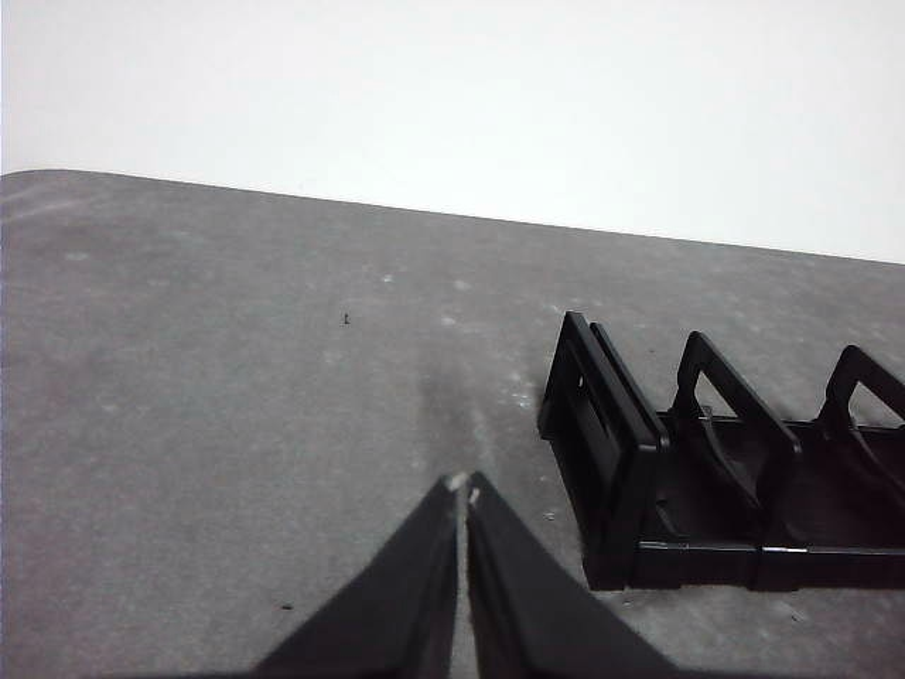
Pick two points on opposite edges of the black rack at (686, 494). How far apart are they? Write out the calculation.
True size ~ 10.6 cm
Edges: (721, 355), (721, 583)
Apparent size = 583 - 355 = 228 px
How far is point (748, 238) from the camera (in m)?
0.75
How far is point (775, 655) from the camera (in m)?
0.26
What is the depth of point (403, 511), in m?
0.30
